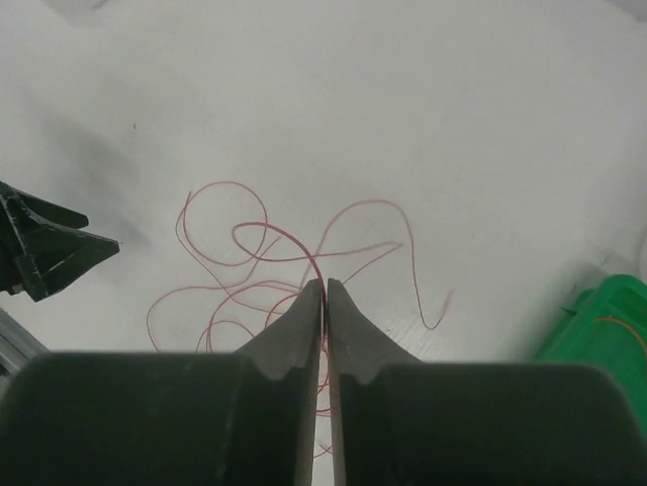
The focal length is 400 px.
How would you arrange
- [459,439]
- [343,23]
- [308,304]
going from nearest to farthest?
[459,439]
[308,304]
[343,23]

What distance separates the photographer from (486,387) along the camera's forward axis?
0.032 m

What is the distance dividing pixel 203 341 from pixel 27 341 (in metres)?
0.214

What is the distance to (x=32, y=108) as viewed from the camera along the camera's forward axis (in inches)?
19.10

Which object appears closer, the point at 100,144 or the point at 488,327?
the point at 488,327

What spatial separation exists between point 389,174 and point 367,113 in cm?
7.6

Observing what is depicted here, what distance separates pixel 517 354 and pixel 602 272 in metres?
0.126

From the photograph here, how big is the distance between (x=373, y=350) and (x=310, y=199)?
373 millimetres

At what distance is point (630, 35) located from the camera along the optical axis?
1.423 ft

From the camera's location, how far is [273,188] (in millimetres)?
452

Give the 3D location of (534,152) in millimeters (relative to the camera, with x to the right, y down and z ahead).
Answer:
(231, -106, 432)

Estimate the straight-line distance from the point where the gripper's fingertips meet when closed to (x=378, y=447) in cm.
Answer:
11.5

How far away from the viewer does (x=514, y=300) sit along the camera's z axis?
1.378 feet

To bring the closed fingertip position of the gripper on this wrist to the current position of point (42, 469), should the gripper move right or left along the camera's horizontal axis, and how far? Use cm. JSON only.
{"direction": "left", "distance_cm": 1.9}

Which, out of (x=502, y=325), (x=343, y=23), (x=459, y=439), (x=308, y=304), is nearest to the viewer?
(x=459, y=439)

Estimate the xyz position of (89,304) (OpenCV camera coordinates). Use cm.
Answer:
(-27.4, 6.5, 45.6)

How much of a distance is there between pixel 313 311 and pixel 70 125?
509 mm

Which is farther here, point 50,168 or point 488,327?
point 50,168

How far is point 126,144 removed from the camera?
0.470m

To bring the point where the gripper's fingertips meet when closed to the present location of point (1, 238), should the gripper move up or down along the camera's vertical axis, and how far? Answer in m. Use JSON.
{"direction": "up", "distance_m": 0.025}

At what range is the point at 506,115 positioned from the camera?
0.438 meters

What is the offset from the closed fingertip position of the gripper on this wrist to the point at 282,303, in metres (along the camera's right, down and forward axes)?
(-0.045, 0.044, 0.290)

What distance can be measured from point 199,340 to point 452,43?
1.461 feet

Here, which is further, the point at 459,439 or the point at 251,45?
the point at 251,45

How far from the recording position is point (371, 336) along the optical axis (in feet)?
0.300

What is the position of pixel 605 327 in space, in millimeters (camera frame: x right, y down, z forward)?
(291, 82, 405)

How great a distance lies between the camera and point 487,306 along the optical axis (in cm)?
42.2
